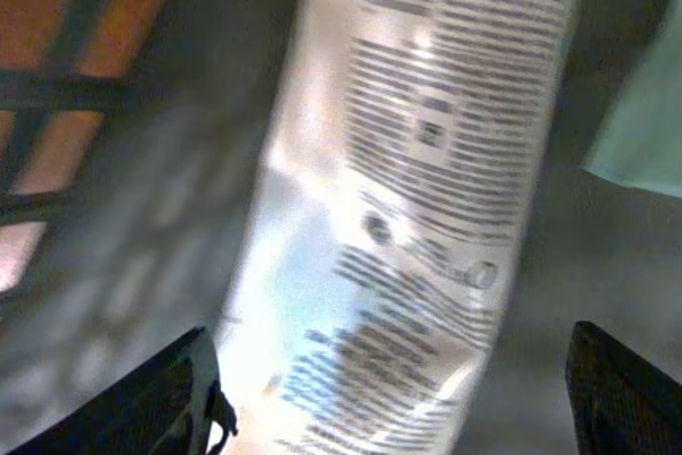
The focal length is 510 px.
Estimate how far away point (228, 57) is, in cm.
13.3
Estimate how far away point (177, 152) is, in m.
0.142
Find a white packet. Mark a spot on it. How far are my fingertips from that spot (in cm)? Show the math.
Where the fingertips would meet: at (391, 353), depth ≈ 9.5 cm
White packet: at (403, 154), depth ≈ 12.1 cm
Forward = object depth - fingertip depth = 12.1 - 9.5 = 2.6 cm
Right of the fingertips ≈ 0.3 cm
Down from the fingertips ≈ -3.8 cm
Total distance = √(forward² + right² + down²) = √(2.6² + 0.3² + (-3.8)²) = 4.6 cm
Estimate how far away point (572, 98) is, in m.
0.118
